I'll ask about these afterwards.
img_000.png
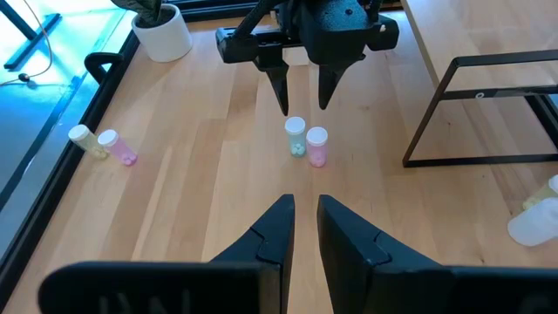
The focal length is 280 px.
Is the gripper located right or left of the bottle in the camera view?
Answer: Right
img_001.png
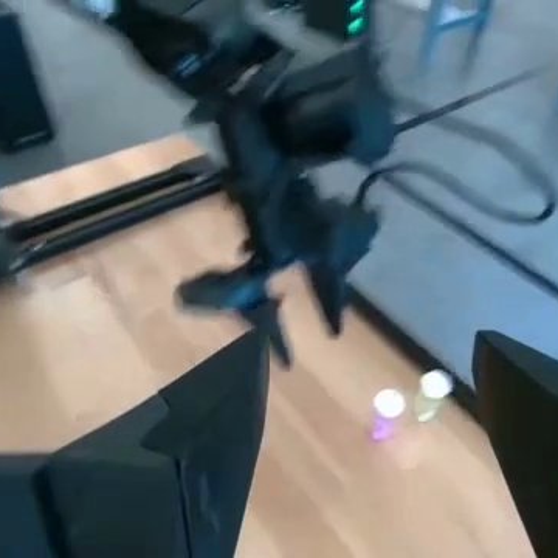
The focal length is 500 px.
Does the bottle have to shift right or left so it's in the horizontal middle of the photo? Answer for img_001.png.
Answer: Left
